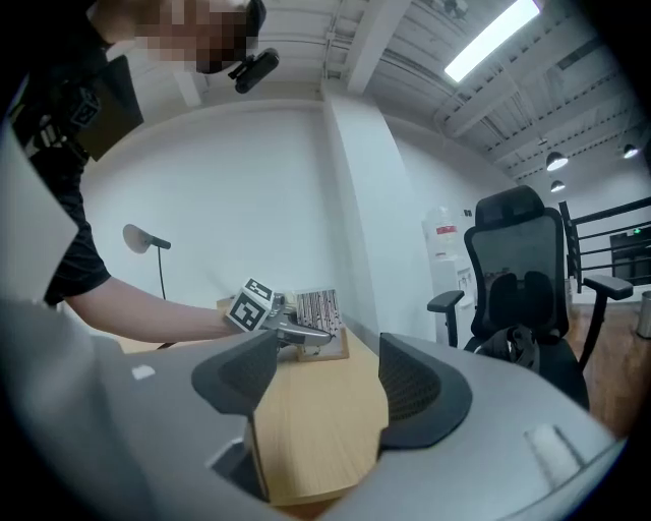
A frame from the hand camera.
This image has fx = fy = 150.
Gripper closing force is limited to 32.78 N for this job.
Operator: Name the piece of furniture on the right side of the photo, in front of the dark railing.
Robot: Black office chair
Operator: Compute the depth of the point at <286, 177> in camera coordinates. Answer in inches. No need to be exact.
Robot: 43 inches
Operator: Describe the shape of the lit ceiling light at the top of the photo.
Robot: Long, thin rectangle
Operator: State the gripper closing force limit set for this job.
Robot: The gripper closing force limit is 32.78 N.
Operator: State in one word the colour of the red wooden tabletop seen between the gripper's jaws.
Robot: Tan
